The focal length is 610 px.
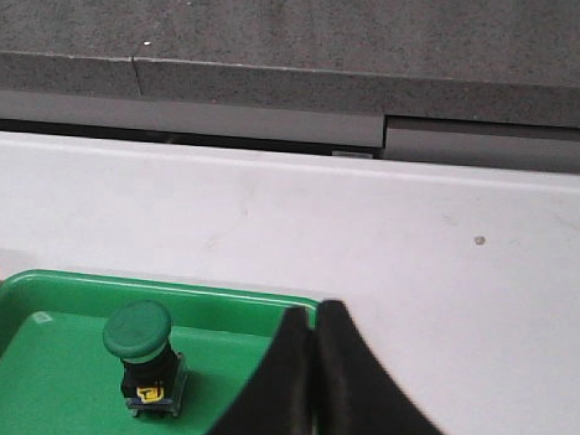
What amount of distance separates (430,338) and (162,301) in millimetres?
191

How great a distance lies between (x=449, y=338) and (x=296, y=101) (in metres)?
0.237

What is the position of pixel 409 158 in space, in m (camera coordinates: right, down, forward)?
(0.114, -0.056, 0.574)

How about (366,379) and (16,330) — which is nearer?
(366,379)

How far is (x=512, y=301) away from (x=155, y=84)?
0.351 metres

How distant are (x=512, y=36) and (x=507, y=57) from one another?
0.039 m

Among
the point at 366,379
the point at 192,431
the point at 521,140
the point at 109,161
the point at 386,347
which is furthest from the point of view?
the point at 109,161

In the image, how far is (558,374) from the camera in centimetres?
40.8

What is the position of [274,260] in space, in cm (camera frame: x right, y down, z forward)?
(-1.2, 3.4, 48.8)

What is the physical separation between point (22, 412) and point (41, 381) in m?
0.022

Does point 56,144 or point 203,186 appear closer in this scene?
point 203,186

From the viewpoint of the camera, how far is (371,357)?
0.093 meters

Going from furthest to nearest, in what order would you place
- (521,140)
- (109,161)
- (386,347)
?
(109,161) → (521,140) → (386,347)

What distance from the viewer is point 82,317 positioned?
457mm

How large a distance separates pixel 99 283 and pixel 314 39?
0.280 metres

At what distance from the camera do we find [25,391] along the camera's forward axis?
418mm

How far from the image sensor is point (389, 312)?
17.68 inches

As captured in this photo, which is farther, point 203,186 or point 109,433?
point 203,186

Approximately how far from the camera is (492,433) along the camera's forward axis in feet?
1.256

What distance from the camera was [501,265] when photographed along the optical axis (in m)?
0.475

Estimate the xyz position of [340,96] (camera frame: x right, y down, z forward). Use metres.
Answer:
(0.043, -0.104, 0.519)

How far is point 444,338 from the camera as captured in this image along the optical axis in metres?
0.431

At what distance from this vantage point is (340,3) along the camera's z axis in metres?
0.597
